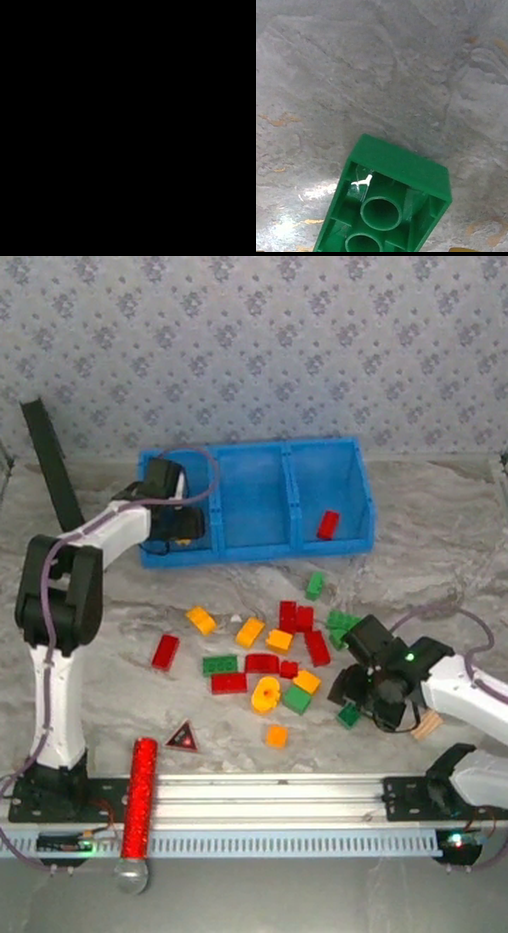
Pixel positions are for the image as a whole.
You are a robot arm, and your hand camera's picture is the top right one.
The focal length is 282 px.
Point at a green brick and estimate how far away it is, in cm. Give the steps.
Position in the image: (376, 236)
Edge pixels: (329, 207), (419, 248)
Apparent span = sqrt((419 - 329)^2 + (248 - 207)^2) = 99 px
Actual span: about 3.1 cm
Depth = focal length * actual span / apparent span = 282 * 3.1 / 99 = 8.8 cm
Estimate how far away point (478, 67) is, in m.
0.08
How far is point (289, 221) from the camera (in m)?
0.13
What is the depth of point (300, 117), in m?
0.10
